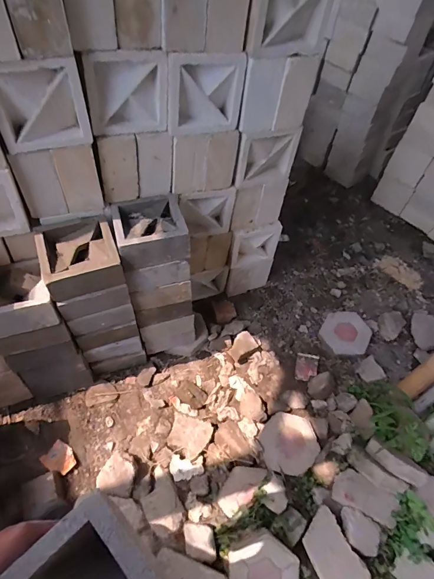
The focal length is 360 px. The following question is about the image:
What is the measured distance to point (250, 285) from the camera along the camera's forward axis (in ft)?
5.594

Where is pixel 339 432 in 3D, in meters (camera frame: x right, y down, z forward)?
(0.457, 0.532, 1.344)

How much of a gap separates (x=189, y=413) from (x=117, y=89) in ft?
3.526

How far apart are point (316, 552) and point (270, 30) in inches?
57.86

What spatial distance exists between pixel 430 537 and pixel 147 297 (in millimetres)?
1174

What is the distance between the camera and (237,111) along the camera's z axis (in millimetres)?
1062

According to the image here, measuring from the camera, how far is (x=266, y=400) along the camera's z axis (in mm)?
1402

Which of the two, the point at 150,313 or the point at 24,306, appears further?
the point at 150,313

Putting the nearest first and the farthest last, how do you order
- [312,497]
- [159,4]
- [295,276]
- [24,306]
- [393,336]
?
[159,4], [24,306], [312,497], [393,336], [295,276]

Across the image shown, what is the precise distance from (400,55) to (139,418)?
215.1 centimetres

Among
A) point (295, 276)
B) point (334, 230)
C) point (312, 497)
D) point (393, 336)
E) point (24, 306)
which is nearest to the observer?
point (24, 306)

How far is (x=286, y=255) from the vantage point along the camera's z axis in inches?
76.34

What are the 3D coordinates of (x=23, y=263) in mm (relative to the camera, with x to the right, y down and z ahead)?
(-568, -75, 1063)

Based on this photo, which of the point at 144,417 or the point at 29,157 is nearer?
the point at 29,157

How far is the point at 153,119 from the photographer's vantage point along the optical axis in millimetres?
988

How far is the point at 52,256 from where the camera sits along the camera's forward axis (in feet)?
3.337

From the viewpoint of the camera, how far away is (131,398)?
4.417ft

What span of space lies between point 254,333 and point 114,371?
613mm

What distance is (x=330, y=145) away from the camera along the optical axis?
2350mm

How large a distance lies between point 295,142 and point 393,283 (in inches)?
41.27

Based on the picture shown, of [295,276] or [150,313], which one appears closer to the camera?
[150,313]

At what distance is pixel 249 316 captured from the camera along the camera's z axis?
1.647m

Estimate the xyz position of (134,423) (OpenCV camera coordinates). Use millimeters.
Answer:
(-299, 482, 1305)
